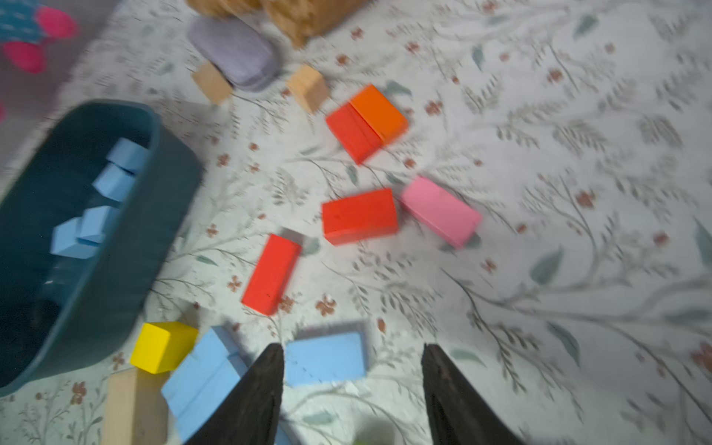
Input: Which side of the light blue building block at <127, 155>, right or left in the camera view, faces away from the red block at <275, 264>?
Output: Left
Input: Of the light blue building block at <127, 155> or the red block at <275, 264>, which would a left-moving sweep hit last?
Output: The light blue building block
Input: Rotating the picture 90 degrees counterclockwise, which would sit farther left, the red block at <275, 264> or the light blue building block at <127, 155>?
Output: The light blue building block
